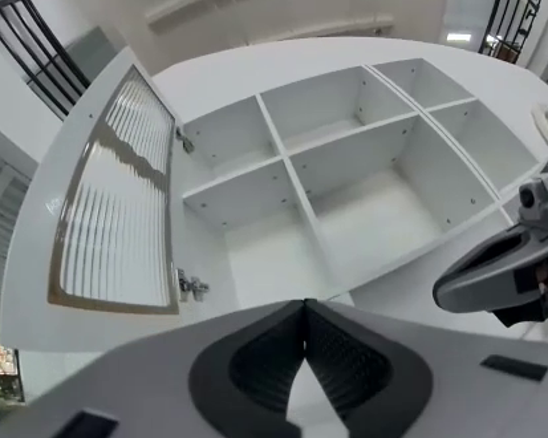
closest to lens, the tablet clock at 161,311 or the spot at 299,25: can't see any tablet clock
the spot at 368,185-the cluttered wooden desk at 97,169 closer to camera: not in view
shallower of the spot at 316,33 and the door at 117,203: the door at 117,203
